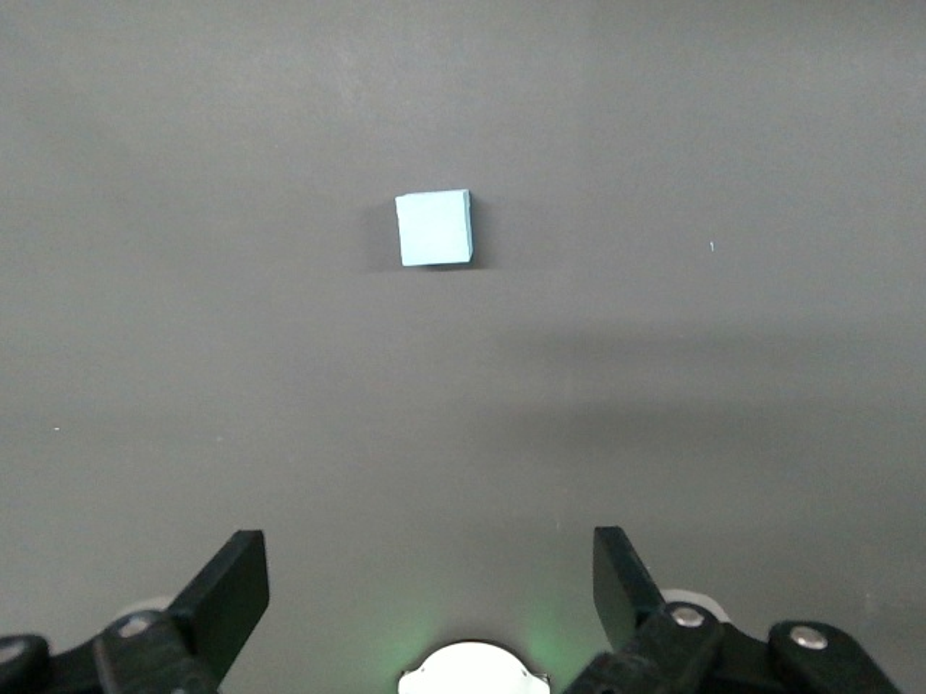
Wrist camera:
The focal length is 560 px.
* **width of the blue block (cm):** 6.2
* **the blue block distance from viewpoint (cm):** 49.0
